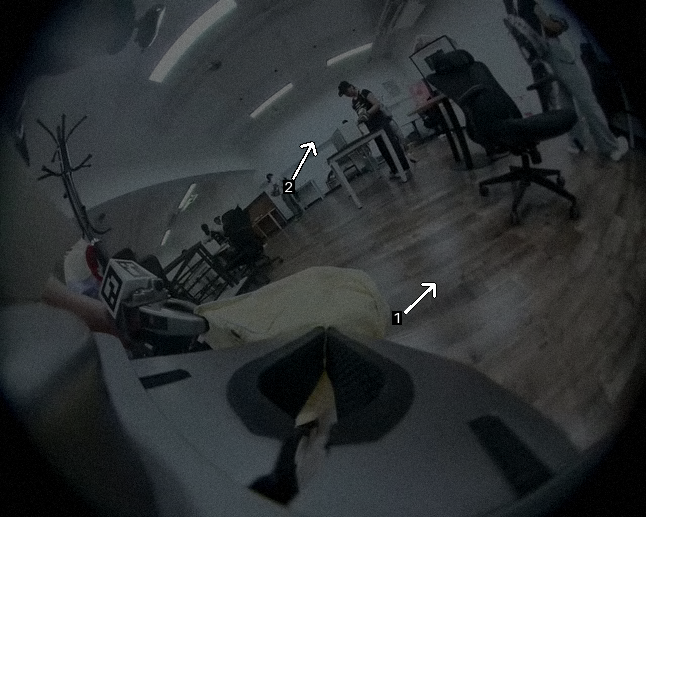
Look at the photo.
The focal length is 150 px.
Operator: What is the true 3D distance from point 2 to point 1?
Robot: around 4.99 m
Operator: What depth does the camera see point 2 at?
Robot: around 3.98 m
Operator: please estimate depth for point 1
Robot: around 0.57 m
